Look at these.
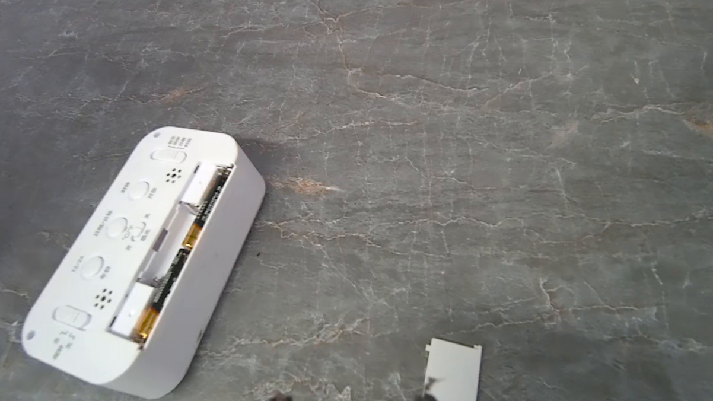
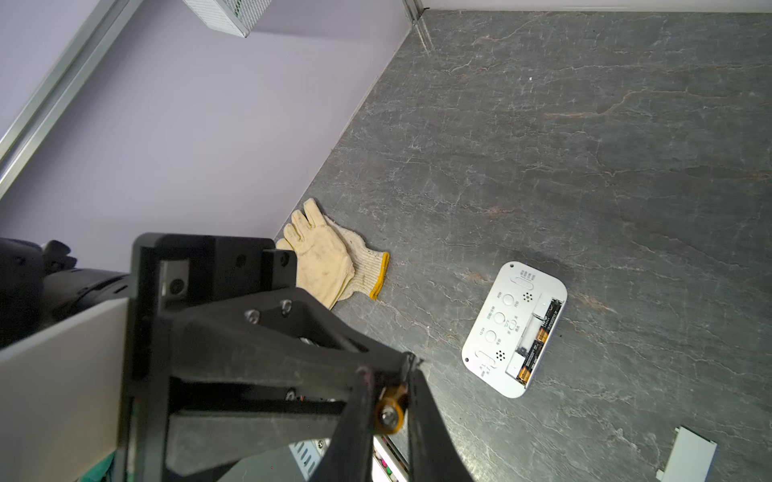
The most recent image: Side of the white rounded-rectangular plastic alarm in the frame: right.
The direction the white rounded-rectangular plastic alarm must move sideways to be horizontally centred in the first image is right.
